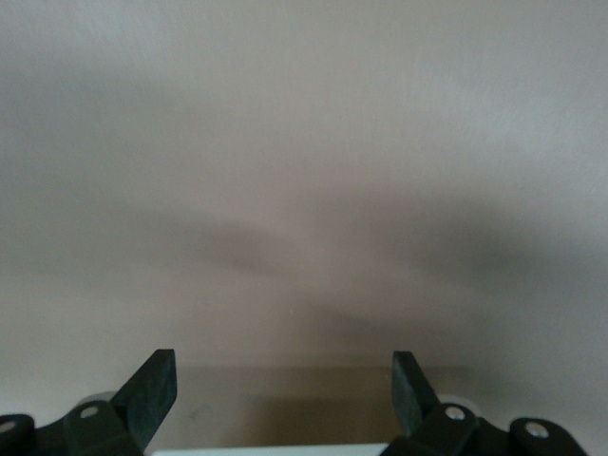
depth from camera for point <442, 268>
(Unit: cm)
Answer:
27 cm
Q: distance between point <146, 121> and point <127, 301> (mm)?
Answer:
131 mm
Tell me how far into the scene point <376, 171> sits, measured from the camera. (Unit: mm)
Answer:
246 mm
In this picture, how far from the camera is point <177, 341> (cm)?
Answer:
28 cm
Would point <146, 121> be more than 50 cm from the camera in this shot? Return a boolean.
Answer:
False
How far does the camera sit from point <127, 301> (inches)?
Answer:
11 in
